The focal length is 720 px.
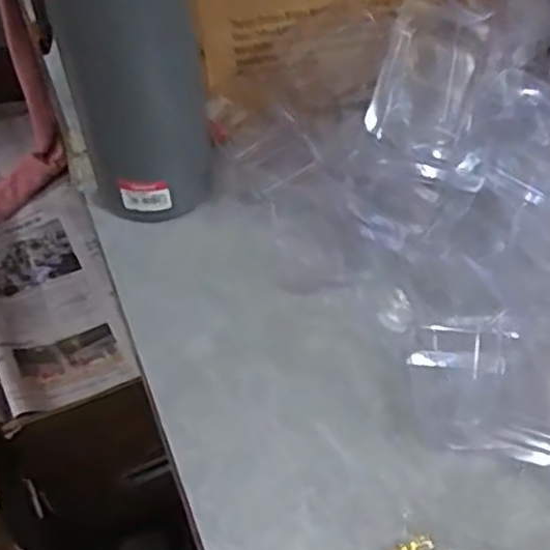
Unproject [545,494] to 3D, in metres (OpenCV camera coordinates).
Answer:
(0.146, 0.118, 0.378)

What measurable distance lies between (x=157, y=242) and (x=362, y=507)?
22.9cm

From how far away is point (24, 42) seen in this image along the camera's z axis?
1.02 meters

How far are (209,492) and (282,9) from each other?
330 millimetres

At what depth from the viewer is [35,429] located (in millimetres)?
815

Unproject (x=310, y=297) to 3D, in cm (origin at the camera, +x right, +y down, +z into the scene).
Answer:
(2.4, 1.6, 48.0)

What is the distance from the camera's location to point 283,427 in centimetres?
41.0

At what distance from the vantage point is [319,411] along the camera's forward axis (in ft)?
1.36

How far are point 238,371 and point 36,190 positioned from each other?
0.73 metres

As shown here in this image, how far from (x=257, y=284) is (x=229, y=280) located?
0.061ft

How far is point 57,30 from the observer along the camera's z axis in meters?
0.48

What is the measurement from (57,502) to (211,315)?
0.69m

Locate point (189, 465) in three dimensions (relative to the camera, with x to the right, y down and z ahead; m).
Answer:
(-0.047, 0.106, 0.401)

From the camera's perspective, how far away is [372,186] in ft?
1.60

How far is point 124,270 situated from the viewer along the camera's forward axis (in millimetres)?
486

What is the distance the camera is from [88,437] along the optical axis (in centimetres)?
89.7

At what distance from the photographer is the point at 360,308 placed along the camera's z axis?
0.47m

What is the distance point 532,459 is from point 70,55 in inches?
15.27
